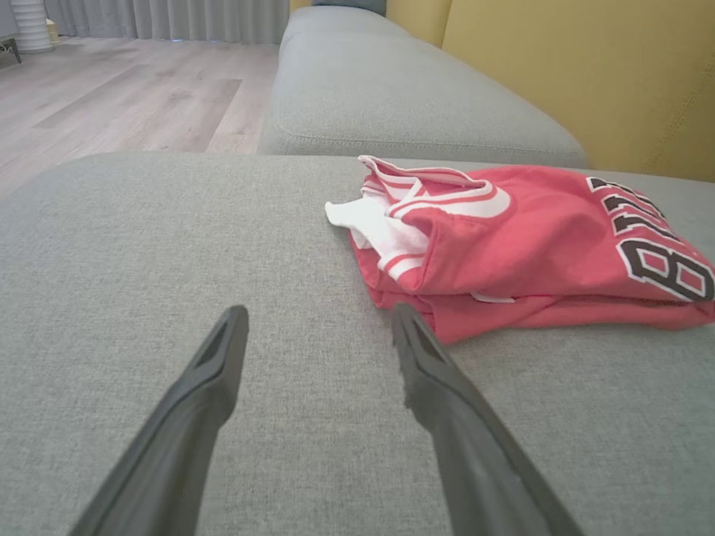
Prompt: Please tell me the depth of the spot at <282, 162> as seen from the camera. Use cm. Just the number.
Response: 37.9

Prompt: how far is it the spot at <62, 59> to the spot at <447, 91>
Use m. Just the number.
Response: 2.764

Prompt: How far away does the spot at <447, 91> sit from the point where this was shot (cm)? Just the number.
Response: 69.9

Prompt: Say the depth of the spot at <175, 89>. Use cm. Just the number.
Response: 185.6

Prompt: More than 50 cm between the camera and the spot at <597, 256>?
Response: Nope.

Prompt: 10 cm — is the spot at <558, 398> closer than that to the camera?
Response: Nope.

